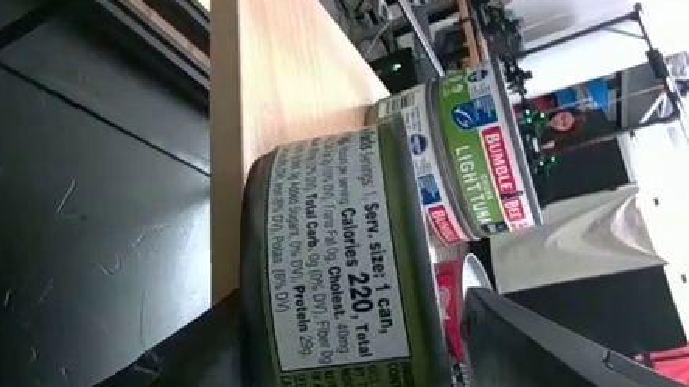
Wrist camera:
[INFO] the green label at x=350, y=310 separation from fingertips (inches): 0.6
